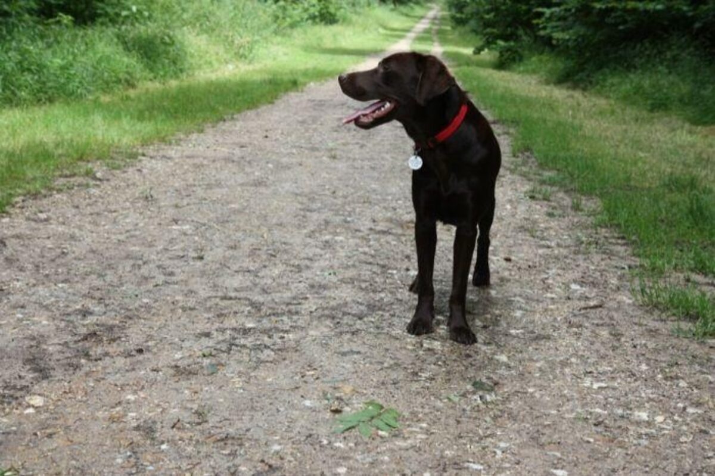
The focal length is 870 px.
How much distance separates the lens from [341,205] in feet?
24.6

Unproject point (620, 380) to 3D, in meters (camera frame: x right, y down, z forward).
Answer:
(1.21, 0.66, 4.04)

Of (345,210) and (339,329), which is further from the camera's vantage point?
(345,210)

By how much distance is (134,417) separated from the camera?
3.40 meters

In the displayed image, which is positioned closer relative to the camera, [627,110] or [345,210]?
[345,210]

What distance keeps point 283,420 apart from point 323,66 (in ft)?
64.1

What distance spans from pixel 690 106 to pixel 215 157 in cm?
802

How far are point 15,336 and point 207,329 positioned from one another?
91 centimetres

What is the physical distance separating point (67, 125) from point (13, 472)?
297 inches

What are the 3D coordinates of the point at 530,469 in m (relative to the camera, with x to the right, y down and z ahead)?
(0.62, 0.83, 3.13)

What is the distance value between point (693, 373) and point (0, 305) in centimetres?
354

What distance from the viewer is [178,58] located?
16750 mm

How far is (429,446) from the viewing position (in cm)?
328

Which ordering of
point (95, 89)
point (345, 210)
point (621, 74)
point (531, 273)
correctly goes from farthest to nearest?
1. point (621, 74)
2. point (95, 89)
3. point (345, 210)
4. point (531, 273)

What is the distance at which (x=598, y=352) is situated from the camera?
4.39 metres

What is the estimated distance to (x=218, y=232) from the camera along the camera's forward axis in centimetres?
643

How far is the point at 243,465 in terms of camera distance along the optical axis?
10.0ft

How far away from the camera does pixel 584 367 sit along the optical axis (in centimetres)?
419

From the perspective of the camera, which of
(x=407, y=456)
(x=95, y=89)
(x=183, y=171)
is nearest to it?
(x=407, y=456)

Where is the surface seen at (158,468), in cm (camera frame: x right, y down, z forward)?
(-69, 80, 302)

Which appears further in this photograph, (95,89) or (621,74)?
(621,74)

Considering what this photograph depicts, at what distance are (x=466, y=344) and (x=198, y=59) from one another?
14.7 meters

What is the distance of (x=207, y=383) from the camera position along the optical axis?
3758 mm
